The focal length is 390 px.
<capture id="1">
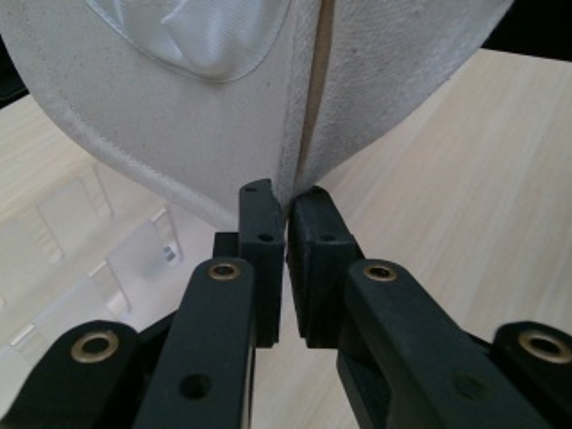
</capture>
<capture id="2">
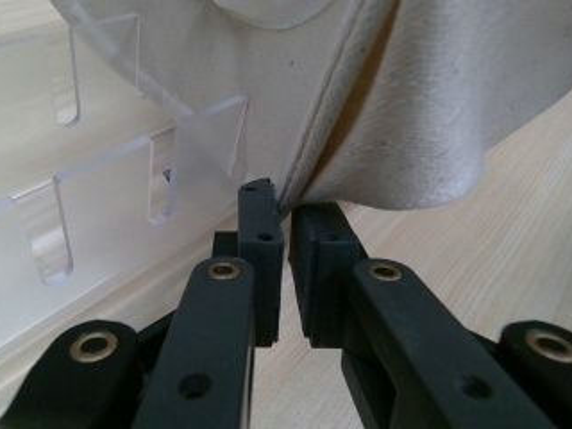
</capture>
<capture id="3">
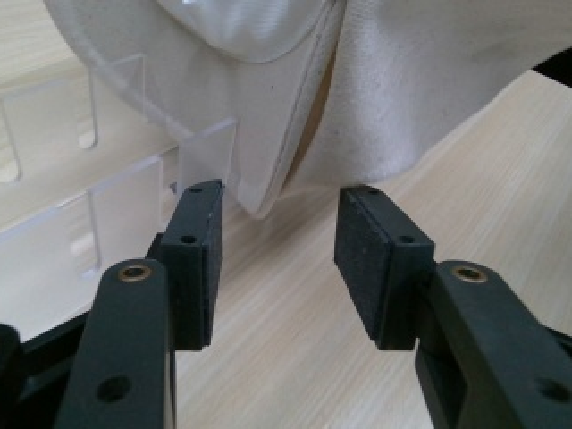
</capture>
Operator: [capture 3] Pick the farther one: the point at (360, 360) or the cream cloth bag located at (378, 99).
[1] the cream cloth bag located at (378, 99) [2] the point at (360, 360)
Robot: 2
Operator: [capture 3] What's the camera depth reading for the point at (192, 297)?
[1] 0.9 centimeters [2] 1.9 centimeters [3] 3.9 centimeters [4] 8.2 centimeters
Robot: 4
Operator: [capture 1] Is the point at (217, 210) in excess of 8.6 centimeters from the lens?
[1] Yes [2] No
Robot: 1
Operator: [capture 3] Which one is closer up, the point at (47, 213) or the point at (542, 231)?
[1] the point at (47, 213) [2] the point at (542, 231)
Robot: 1
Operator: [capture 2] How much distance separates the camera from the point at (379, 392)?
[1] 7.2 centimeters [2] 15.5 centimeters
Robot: 1
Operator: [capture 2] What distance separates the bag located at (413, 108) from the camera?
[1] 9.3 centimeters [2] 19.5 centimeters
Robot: 1
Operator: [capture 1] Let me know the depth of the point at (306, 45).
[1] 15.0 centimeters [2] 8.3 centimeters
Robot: 2
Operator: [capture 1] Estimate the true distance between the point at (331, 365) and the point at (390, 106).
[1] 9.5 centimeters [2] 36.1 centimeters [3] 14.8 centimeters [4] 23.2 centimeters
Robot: 3
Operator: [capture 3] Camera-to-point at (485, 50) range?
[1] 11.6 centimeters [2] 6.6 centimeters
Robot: 1
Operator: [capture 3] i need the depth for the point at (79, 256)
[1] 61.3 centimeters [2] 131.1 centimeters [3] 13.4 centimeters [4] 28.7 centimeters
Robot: 3
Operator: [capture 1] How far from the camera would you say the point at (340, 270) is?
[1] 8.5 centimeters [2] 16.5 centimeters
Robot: 1
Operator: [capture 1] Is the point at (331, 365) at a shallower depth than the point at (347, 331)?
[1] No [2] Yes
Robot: 1
